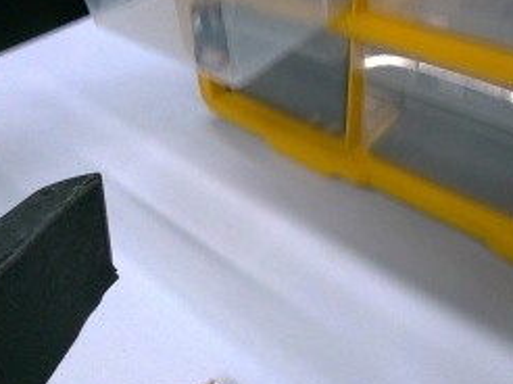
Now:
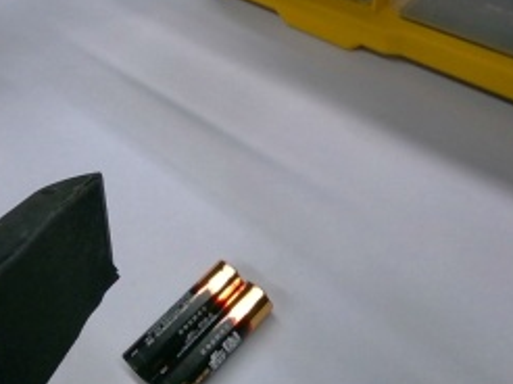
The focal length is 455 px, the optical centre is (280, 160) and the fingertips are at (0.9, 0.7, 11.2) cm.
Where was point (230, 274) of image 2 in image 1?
out of view
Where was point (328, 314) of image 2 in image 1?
out of view
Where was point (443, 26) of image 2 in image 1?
[405, 165]
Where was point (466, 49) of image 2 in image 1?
[423, 186]
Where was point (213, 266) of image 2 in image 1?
out of view
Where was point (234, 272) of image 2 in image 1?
out of view
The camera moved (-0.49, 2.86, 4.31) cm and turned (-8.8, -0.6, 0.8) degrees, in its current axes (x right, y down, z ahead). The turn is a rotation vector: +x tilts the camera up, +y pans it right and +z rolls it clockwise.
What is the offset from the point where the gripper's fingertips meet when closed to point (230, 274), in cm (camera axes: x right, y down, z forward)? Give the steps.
Same point in image 1: out of view, so can't triangulate
Depth ≈ 17.4 cm
Right of the camera = (x − centre x) × depth ÷ focal length = (230 − 280) × 17.4 ÷ 455 = -1.9 cm
Down from the camera = (y − centre y) × depth ÷ focal length = (274 − 160) × 17.4 ÷ 455 = 4.4 cm
Offset = (right, down, depth) − fingertips = (-1.9, 4.4, 17.4) − (0.9, 0.7, 11.2) = (-2.8, 3.7, 6.2) cm
Between the fingers? no
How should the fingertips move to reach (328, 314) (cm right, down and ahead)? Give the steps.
Same point in image 1: out of view, so can't triangulate
Depth ≈ 17.0 cm
Right of the camera = (x − centre x) × depth ÷ focal length = (328 − 280) × 17.0 ÷ 455 = 1.8 cm
Down from the camera = (y − centre y) × depth ÷ focal length = (314 − 160) × 17.0 ÷ 455 = 5.8 cm
Offset = (right, down, depth) − fingertips = (1.8, 5.8, 17.0) − (0.9, 0.7, 11.2) = (0.9, 5.1, 5.8) cm
Between the fingers? no
